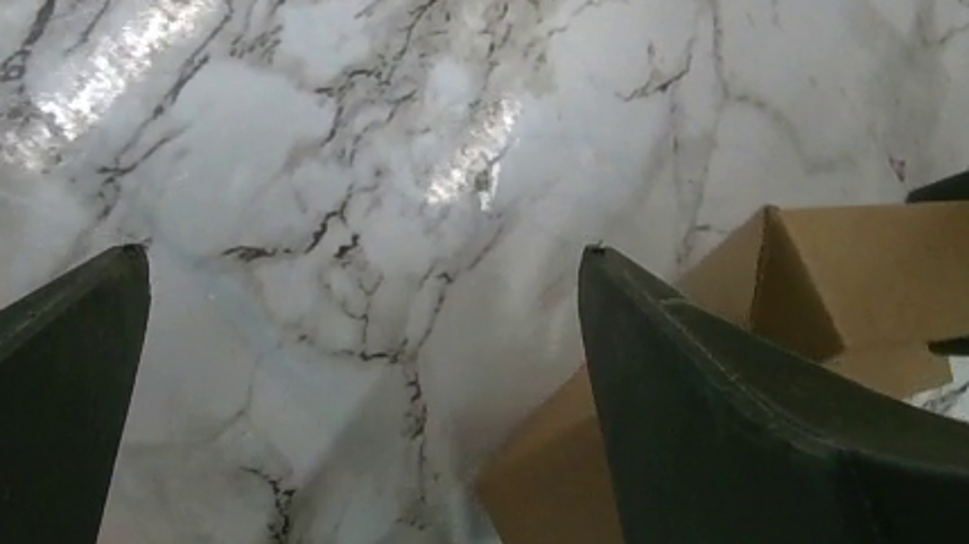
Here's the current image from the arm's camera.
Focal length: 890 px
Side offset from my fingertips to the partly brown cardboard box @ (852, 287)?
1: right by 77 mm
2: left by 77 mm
1

